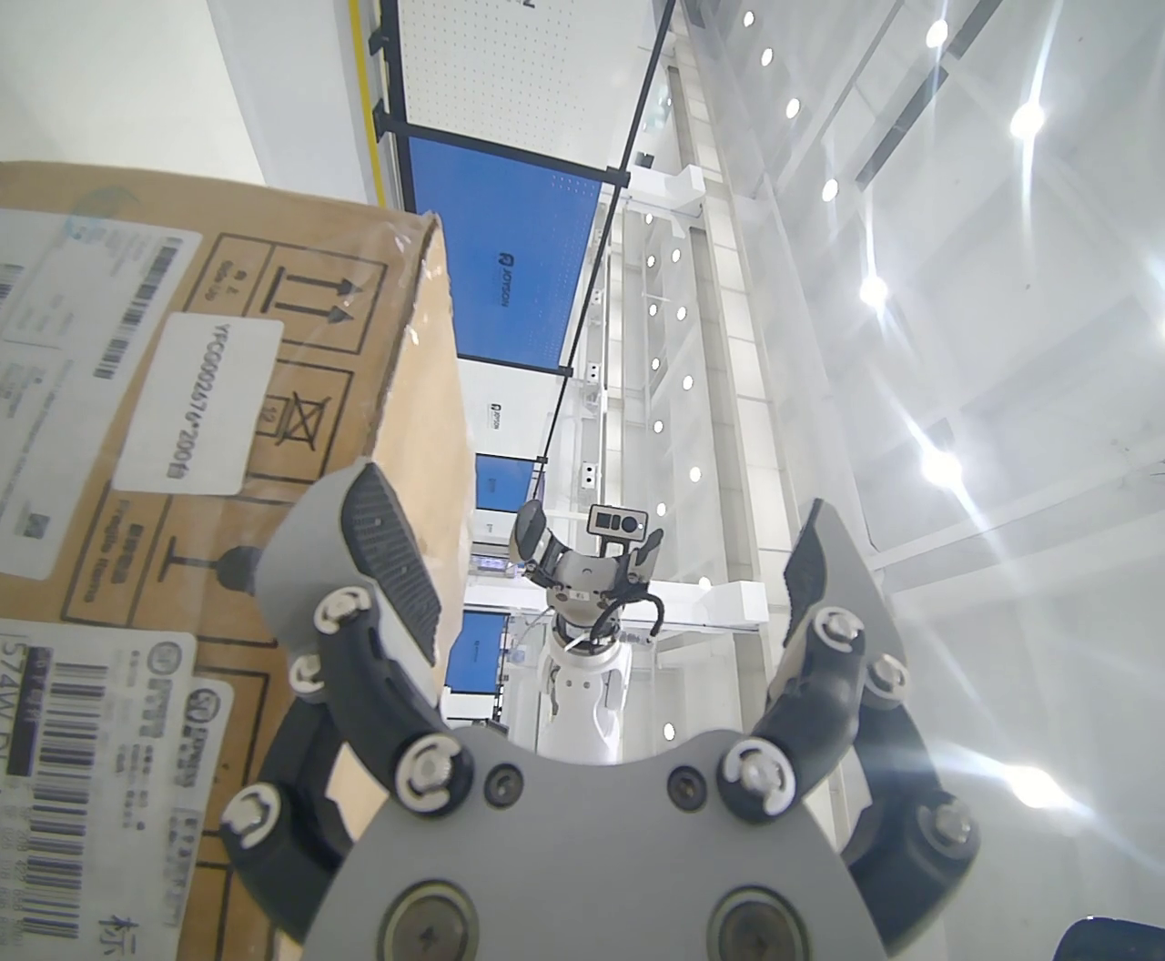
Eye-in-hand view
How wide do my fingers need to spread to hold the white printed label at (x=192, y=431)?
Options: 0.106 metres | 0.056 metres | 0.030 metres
0.030 metres
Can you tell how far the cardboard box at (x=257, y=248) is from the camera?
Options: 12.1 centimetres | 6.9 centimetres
12.1 centimetres
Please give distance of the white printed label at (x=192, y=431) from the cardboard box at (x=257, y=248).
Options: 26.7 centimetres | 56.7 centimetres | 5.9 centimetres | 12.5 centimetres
5.9 centimetres
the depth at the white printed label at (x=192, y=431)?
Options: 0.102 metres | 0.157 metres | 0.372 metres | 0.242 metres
0.102 metres
